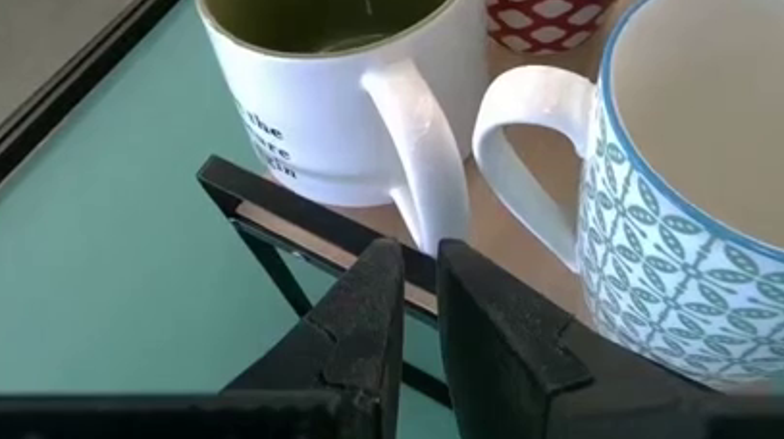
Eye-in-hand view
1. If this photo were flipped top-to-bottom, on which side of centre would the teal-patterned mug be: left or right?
right
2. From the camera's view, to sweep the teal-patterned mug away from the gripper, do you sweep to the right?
yes
